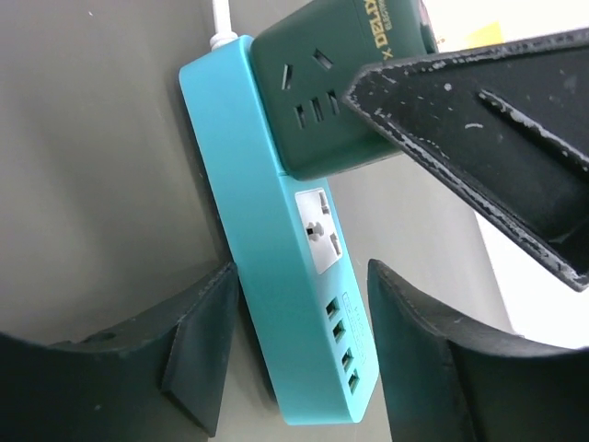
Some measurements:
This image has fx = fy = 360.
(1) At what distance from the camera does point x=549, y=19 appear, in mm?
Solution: Approximately 450 mm.
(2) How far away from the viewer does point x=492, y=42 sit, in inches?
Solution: Approximately 15.5 in.
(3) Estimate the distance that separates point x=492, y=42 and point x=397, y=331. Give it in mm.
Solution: Roughly 419 mm.
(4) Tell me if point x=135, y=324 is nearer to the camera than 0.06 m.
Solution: Nope
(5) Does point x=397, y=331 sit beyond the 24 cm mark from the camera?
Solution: Nope
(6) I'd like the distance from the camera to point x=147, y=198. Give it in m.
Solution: It's about 0.127 m away.
